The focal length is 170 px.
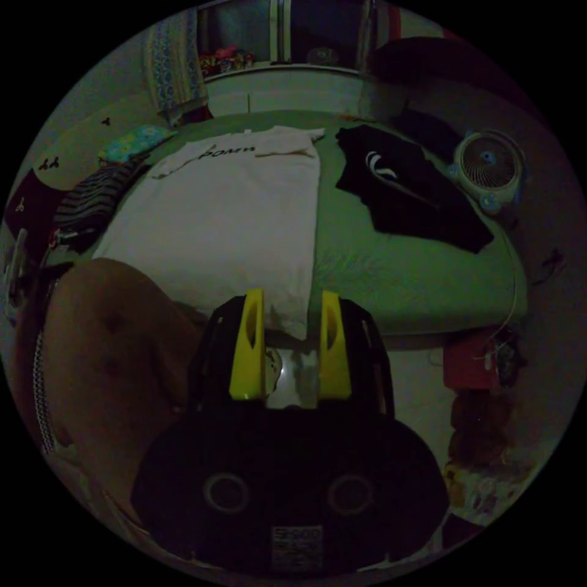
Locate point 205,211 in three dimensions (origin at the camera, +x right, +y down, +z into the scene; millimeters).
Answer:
(-173, -169, 284)

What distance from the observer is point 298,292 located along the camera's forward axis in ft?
0.84

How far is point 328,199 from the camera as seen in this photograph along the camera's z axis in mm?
290

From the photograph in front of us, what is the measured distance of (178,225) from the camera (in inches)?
10.73

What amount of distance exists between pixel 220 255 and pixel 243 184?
0.582 ft

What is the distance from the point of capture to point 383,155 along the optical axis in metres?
0.24

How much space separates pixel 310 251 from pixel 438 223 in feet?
0.87

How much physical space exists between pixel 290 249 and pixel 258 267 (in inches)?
2.18

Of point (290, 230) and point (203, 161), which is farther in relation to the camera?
point (203, 161)

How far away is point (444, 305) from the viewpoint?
0.25m

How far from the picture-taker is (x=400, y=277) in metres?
0.25

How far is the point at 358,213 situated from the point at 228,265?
24.2 centimetres

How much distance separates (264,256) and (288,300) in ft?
0.25

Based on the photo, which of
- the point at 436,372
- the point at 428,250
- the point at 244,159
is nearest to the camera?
the point at 428,250

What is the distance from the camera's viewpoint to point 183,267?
26.2cm

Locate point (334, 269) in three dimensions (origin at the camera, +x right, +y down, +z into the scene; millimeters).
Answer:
(62, -44, 261)

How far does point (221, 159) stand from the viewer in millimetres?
370

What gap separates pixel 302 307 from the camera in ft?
0.86

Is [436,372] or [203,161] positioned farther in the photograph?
[436,372]

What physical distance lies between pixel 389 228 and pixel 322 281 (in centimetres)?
15.4

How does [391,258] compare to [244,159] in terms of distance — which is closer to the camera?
[391,258]

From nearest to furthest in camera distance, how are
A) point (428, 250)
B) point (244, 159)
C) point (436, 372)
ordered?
1. point (428, 250)
2. point (244, 159)
3. point (436, 372)

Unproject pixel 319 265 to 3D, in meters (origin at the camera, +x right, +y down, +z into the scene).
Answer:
(0.038, -0.051, 0.262)
